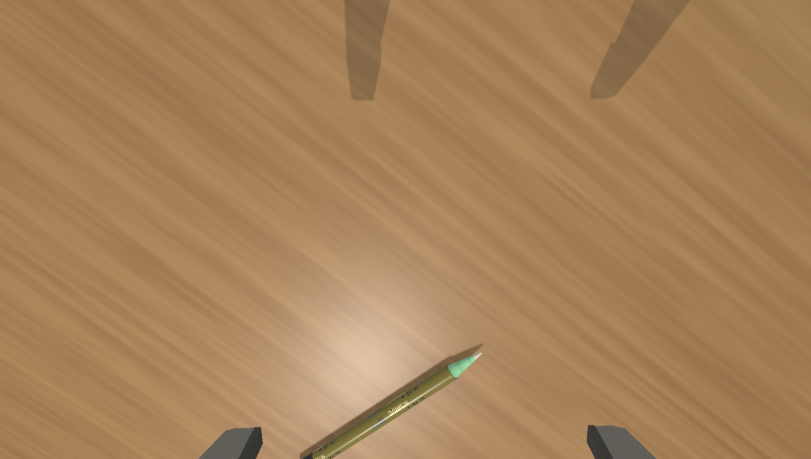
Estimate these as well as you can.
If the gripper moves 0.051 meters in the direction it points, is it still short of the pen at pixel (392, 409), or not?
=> yes
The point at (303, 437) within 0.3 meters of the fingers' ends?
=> yes
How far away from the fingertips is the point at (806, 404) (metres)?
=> 0.225
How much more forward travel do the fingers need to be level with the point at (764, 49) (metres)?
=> 0.108
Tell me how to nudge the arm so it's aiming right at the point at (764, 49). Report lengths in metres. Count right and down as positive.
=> [0.138, -0.099]
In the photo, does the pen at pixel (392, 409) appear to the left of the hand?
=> yes
